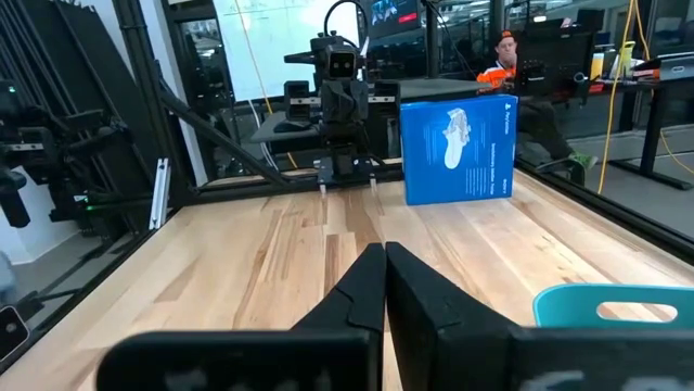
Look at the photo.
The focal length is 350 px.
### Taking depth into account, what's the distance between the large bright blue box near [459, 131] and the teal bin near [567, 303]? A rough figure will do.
~0.37 meters

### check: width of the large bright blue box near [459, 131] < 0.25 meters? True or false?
true

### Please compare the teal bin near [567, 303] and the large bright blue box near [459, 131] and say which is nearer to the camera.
the teal bin

